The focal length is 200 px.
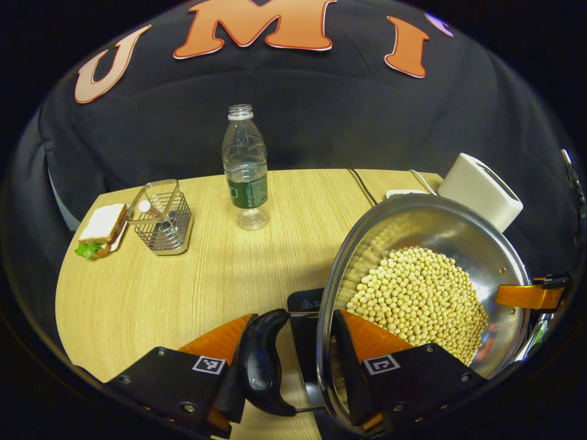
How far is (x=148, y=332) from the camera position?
0.532 ft

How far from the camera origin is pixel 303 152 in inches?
18.04

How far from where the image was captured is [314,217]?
33.0 centimetres

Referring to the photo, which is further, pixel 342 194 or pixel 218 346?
pixel 342 194

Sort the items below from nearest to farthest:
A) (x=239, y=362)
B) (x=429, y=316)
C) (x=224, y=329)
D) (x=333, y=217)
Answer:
(x=239, y=362) < (x=224, y=329) < (x=429, y=316) < (x=333, y=217)

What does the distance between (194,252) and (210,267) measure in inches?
1.67

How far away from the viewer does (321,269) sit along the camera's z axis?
0.258 metres

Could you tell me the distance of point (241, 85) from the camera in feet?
0.999

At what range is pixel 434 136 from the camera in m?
0.450

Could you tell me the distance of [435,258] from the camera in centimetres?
18.9

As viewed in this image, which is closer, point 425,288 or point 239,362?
point 239,362

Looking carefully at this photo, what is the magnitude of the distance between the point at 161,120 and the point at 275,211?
0.377m

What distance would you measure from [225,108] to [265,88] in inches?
3.98

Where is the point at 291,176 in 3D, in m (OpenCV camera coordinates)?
(-0.005, -0.108, 0.418)

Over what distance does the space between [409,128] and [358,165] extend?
0.697ft

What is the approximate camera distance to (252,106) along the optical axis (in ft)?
1.145

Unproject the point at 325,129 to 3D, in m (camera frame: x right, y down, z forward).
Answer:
(0.078, -0.247, 0.418)

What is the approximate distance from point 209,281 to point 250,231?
109mm

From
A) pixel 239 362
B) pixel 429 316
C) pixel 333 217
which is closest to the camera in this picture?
pixel 239 362

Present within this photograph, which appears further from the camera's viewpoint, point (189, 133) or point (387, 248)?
point (189, 133)

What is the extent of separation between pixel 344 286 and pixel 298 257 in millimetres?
113

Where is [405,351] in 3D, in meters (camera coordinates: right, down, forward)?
(0.054, 0.072, 0.061)

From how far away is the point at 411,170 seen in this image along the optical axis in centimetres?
50.1
